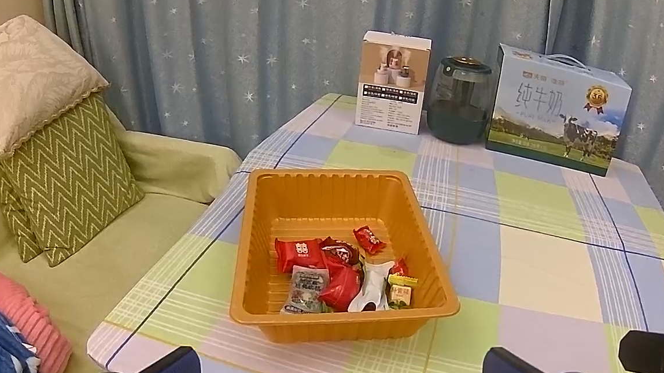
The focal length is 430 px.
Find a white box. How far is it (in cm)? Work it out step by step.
Location: (393, 61)
Opposite edges: (359, 77), (425, 87)
Size in pixels = √((425 − 359)² + (87 − 77)²) = 67 px
Actual size ≈ 13.2 cm
Distance = focal length × actual size / size in pixels = 430 × 13.2 / 67 = 84.7 cm
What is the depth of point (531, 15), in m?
0.771
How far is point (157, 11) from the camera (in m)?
1.051
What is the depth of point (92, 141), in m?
1.027
